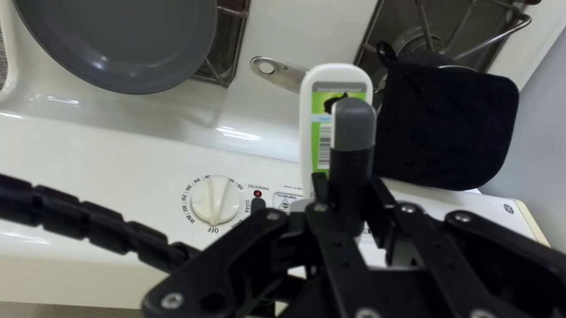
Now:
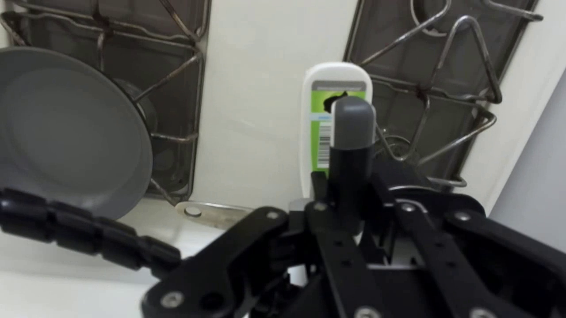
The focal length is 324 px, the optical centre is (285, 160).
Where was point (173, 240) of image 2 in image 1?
[211, 125]
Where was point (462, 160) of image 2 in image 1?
[489, 63]
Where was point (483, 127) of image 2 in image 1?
[517, 27]
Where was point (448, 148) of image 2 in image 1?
[482, 46]
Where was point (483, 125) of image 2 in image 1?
[518, 25]
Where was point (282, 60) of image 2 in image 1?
out of view
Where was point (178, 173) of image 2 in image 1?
[223, 54]
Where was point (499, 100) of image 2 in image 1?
[537, 1]
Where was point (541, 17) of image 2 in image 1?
out of view
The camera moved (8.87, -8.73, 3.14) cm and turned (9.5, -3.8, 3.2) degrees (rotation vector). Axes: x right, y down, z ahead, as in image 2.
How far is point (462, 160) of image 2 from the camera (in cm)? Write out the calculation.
Match in image 1: (489, 63)
Lens distortion: small
With the camera's turn undone = (489, 63) rotated by (-9.5, 3.8, -3.2) degrees = (507, 105)
Shift in y = 105 - 160 = -55 px
Pixels from centre = 105 - 160 = -55 px
Depth = (focal length * move down - pixels from centre * move ahead) / shift = (324 * (-8.73) - (-55) * 3.14) / (-55) = (-2828.52 - (-172.7)) / (-55) = -2655.82 / (-55) = 48.3 cm
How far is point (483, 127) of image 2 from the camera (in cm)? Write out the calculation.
Match in image 1: (517, 27)
Lens distortion: small
With the camera's turn undone = (517, 27) rotated by (-9.5, 3.8, -3.2) degrees = (530, 68)
Shift in y = 68 - 127 = -59 px
Pixels from centre = 68 - 160 = -92 px
Depth = (focal length * move down - pixels from centre * move ahead) / shift = (324 * (-8.73) - (-92) * 3.14) / (-59) = (-2828.52 - (-288.88)) / (-59) = -2539.64 / (-59) = 43.0 cm
